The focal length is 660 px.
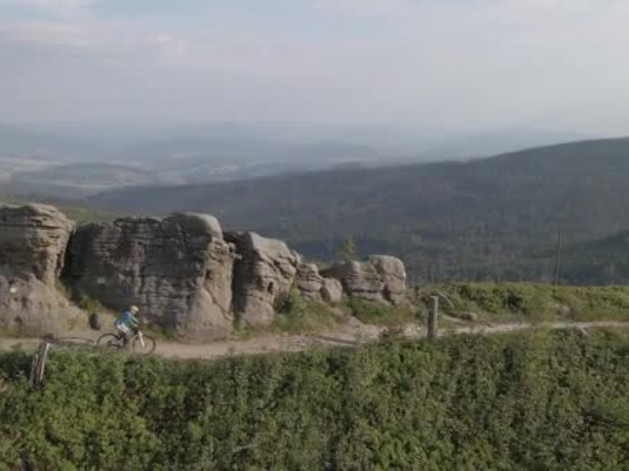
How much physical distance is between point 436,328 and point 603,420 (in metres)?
6.72

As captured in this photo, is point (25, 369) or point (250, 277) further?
point (250, 277)

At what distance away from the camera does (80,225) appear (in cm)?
2557

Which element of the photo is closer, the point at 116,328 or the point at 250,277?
the point at 116,328

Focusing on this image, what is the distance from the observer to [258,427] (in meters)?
19.2

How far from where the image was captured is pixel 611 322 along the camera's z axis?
30.4 metres

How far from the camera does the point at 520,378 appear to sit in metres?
23.6

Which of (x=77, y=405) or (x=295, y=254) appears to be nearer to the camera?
(x=77, y=405)

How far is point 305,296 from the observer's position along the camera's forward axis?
27.4 metres

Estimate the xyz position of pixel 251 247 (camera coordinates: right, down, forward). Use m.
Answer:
(-2.46, 0.46, 26.08)

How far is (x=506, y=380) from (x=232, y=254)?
441 inches

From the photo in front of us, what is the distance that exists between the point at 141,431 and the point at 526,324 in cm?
1765

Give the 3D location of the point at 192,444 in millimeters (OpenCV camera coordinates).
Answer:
(-3369, 5773, 18371)

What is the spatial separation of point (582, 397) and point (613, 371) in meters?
2.53

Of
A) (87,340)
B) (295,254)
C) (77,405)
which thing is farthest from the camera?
(295,254)

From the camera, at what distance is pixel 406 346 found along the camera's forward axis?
23897 mm

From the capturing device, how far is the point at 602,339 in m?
26.9

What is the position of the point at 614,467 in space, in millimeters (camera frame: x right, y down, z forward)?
(9727, 7537, 21395)

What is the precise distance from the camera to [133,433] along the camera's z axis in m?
18.4

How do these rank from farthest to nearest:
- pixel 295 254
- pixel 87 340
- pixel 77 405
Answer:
pixel 295 254 > pixel 87 340 > pixel 77 405

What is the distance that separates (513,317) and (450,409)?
30.4 ft

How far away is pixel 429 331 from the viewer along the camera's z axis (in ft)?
81.1

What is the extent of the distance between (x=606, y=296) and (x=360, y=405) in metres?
18.7
